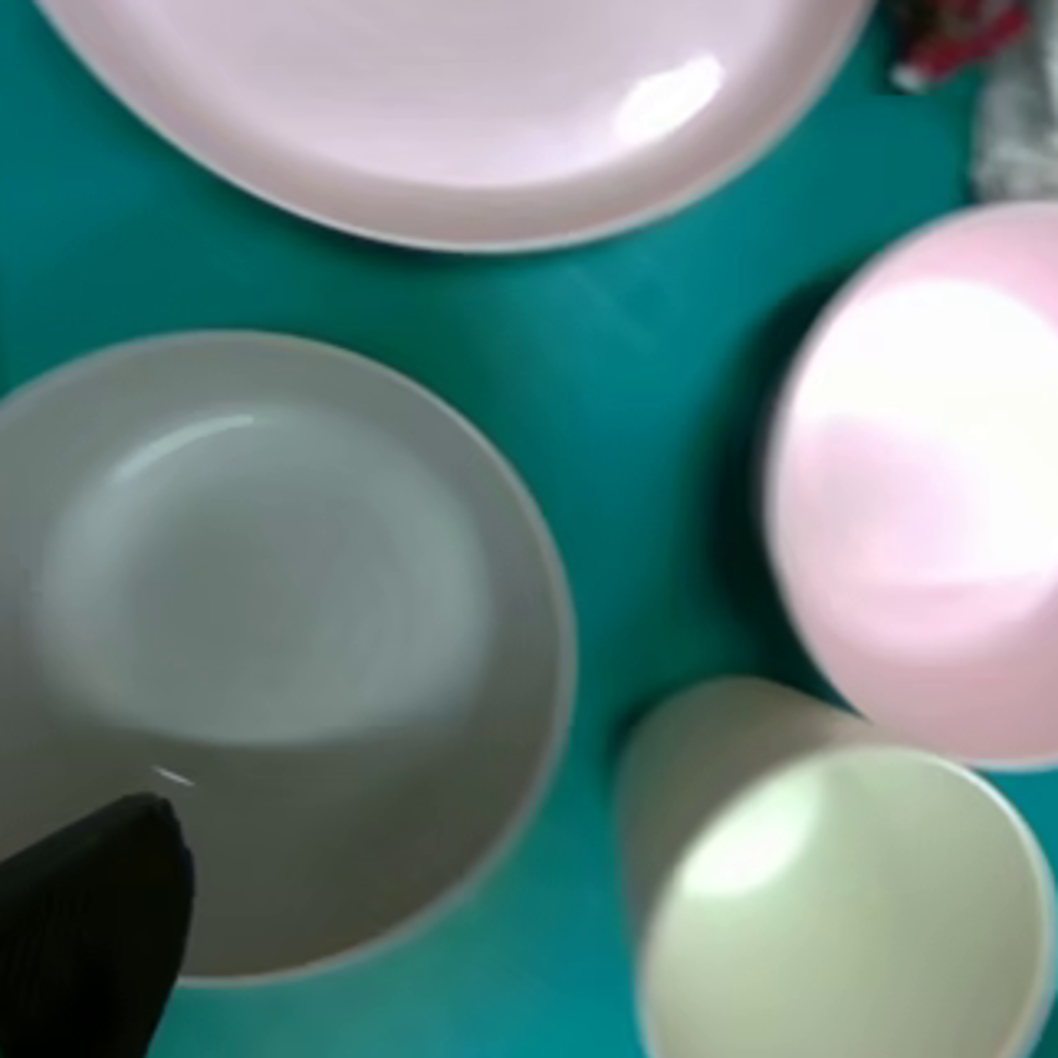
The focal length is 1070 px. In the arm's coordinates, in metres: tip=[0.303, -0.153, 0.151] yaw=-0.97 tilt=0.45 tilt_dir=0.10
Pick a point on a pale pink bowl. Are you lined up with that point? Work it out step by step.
Pale pink bowl: pixel (1020, 497)
Where the gripper would land: (534, 616)
Gap right in the picture ≈ 0.128 m
Gap up in the picture ≈ 0.019 m
Picture right, in the arm's axes = (cos(yaw), sin(yaw)) = (cos(-0.97), sin(-0.97)) = (0.565, -0.825)
Picture up, in the arm's axes = (-sin(yaw), cos(yaw)) = (0.825, 0.565)
Move = gap right × picture right + gap up × picture up = 0.128 × (0.565, -0.825) + 0.019 × (0.825, 0.565) = (0.088, -0.095) m
New position = tip + move = (0.303, -0.153) + (0.088, -0.095) = (0.391, -0.248) m
Distance to move = √(0.088² + (-0.095)²) = 0.129 m
Lined up (within 0.02 m)? 0.129 ≥ 0.02, so no
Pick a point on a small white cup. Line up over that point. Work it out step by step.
Small white cup: pixel (839, 875)
Where the gripper would land: (534, 616)
Gap right in the picture ≈ 0.073 m
Gap up in the picture ≈ -0.067 m
Picture right, in the arm's axes = (cos(yaw), sin(yaw)) = (cos(-0.97), sin(-0.97)) = (0.565, -0.825)
Picture up, in the arm's axes = (-sin(yaw), cos(yaw)) = (0.825, 0.565)
Move = gap right × picture right + gap up × picture up = 0.073 × (0.565, -0.825) + (-0.067) × (0.825, 0.565) = (-0.014, -0.098) m
New position = tip + move = (0.303, -0.153) + (-0.014, -0.098) = (0.289, -0.251) m
Distance to move = √((-0.014)² + (-0.098)²) = 0.099 m
Lined up already (within 0.02 m)? 0.099 ≥ 0.02, so no
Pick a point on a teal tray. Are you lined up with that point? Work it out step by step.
Teal tray: pixel (70, 244)
Where the gripper would land: (534, 616)
Gap right in the picture ≈ -0.092 m
Gap up in the picture ≈ 0.074 m
Picture right, in the arm's axes = (cos(yaw), sin(yaw)) = (cos(-0.97), sin(-0.97)) = (0.565, -0.825)
Picture up, in the arm's axes = (-sin(yaw), cos(yaw)) = (0.825, 0.565)
Move = gap right × picture right + gap up × picture up = -0.092 × (0.565, -0.825) + 0.074 × (0.825, 0.565) = (0.009, 0.118) m
New position = tip + move = (0.303, -0.153) + (0.009, 0.118) = (0.312, -0.035) m
Distance to move = √(0.009² + 0.118²) = 0.118 m
Lined up (within 0.02 m)? 0.118 ≥ 0.02, so no
